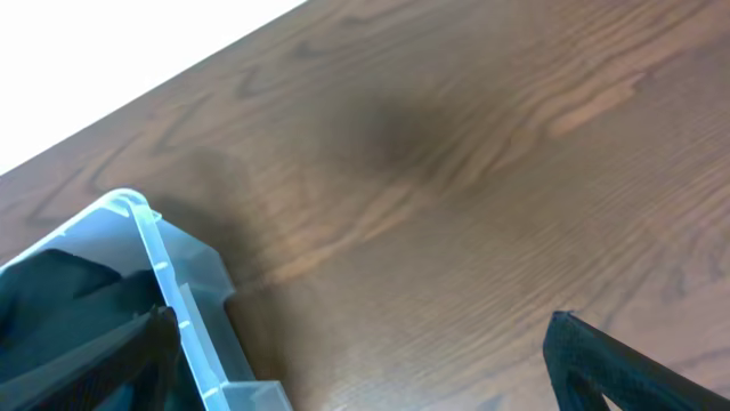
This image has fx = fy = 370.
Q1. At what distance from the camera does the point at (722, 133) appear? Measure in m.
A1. 0.348 m or so.

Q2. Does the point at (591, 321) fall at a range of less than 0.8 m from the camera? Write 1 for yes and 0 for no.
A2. 1

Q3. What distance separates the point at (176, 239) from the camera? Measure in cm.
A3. Around 31.7 cm.

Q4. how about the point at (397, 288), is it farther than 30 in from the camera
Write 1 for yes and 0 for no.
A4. 0

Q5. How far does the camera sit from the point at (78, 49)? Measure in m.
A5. 0.456 m from the camera.

